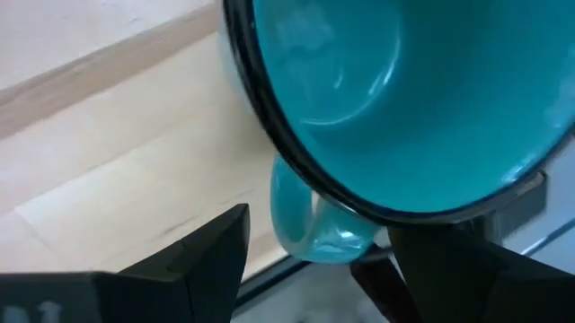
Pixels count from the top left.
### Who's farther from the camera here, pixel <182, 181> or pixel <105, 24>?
pixel <182, 181>

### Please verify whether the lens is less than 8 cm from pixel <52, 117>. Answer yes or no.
No.

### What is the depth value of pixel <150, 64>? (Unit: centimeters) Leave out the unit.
14.3

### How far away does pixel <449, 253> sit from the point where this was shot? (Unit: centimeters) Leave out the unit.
7.0

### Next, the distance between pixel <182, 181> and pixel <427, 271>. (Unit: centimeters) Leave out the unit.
13.3

